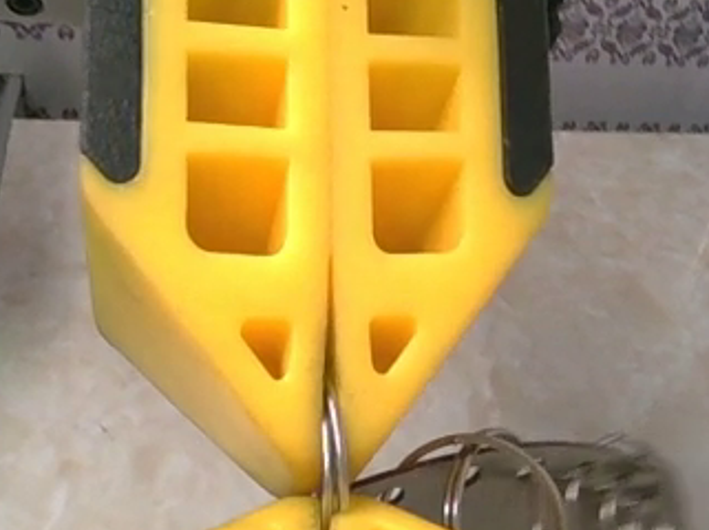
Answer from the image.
Q1. the point at (x=679, y=363) further than 0.9 m from cam
Write 1 for yes and 0 for no.
A1. 0

Q2. how much farther is the point at (x=65, y=444) compared to the point at (x=350, y=9)
A2. 0.353 m

Q3. What's the camera's distance to the point at (x=641, y=363)?
A3. 0.562 m

Q4. nearer the camera? the point at (x=69, y=111) or the point at (x=89, y=323)
A4. the point at (x=89, y=323)

